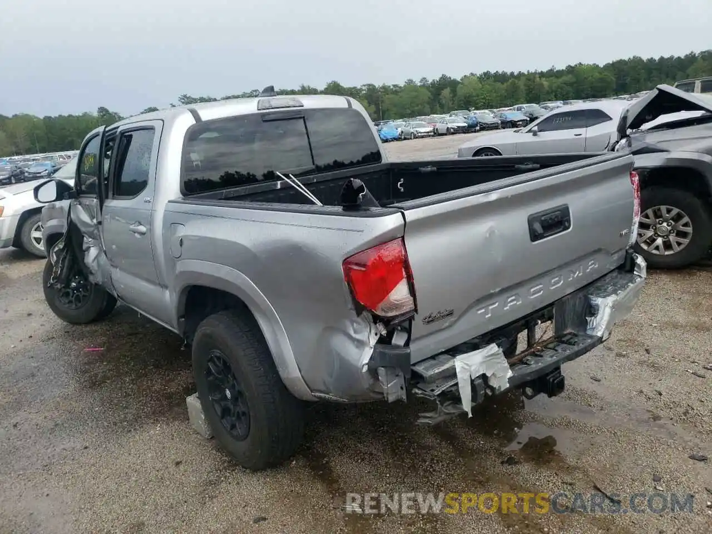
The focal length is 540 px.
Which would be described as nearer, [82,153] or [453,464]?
[453,464]

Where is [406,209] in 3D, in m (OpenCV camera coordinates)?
(0.20, -0.23, 2.13)

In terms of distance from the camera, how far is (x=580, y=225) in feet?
9.20

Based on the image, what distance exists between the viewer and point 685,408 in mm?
3322

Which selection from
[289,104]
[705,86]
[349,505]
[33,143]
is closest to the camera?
[349,505]

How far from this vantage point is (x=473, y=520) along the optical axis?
101 inches

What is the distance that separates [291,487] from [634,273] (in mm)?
2332

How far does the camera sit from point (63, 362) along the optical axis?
16.1 ft

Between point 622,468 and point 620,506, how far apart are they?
0.99 ft

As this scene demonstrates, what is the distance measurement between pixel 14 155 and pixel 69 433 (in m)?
81.5

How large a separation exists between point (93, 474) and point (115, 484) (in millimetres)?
220

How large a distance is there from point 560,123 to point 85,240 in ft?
32.7

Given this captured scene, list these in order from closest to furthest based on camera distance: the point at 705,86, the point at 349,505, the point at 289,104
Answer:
the point at 349,505 < the point at 289,104 < the point at 705,86

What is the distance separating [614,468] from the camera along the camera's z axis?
2.83m

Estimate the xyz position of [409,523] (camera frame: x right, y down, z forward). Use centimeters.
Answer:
(26, 123, 258)

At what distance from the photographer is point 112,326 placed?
572 cm

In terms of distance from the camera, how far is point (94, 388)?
434 centimetres

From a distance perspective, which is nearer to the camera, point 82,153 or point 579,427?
point 579,427

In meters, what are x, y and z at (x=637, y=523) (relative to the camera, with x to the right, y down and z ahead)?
(1.29, 1.17, 2.46)

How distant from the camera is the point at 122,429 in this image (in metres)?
3.66

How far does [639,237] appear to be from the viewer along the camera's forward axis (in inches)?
227

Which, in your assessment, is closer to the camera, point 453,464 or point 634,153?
point 453,464

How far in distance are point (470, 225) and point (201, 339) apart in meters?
1.66
